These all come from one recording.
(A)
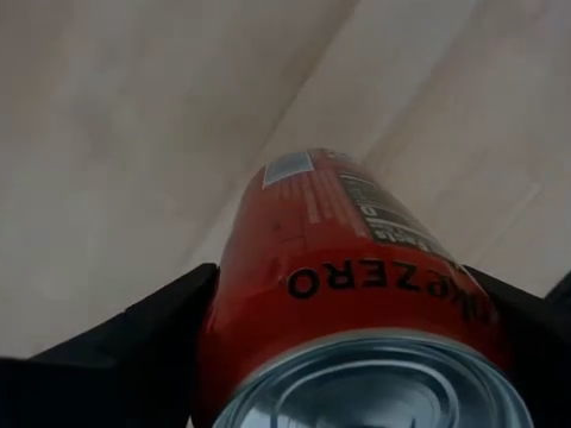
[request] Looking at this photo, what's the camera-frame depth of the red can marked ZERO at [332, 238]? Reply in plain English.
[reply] 7.7 centimeters, roughly.
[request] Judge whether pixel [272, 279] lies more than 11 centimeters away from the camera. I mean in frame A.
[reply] no
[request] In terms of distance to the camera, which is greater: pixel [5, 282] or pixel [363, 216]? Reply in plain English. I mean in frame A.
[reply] The more distant is pixel [5, 282].
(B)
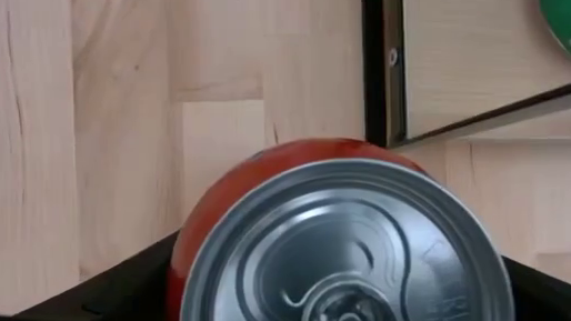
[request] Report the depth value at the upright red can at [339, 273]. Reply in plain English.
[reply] Roughly 6.6 centimeters.
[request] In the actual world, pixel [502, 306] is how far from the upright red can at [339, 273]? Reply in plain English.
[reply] 3.1 centimeters
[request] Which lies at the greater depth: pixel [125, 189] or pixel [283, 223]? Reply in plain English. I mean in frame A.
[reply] Pixel [125, 189] is more distant.
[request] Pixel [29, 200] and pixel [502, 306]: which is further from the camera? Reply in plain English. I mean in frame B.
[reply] Pixel [29, 200] is further.
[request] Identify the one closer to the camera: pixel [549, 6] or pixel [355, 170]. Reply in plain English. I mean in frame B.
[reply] The nearer one is pixel [355, 170].
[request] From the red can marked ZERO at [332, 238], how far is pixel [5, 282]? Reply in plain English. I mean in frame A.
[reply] ~21.2 centimeters
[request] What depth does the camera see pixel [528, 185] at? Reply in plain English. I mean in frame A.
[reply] Somewhere near 20.6 centimeters.
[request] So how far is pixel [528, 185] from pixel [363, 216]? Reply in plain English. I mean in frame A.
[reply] About 16.8 centimeters, straight-line.
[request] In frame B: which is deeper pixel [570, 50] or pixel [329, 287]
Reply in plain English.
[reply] Pixel [570, 50] is deeper.
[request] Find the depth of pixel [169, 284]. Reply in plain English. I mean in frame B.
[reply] It's 7.5 centimeters away.
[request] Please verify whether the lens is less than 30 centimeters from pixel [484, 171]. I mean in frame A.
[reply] yes
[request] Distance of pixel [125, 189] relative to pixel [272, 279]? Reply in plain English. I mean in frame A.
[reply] ~14.9 centimeters
